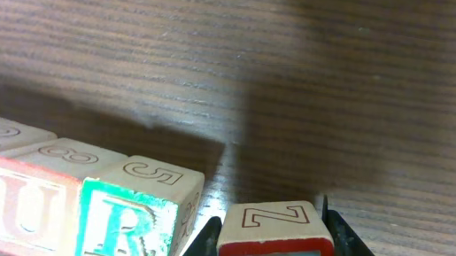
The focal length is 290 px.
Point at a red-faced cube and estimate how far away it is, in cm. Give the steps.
Pixel: (274, 243)
Edges: (218, 248), (333, 248)
Size in pixels = 333 − 218 = 115 px
Physical size ≈ 2.9 cm
Distance from the camera = focal length × physical size ÷ size in pixels = 290 × 2.9 ÷ 115 = 7.3 cm
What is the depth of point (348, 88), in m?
0.107
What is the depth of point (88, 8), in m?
0.106
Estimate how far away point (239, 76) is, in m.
0.108
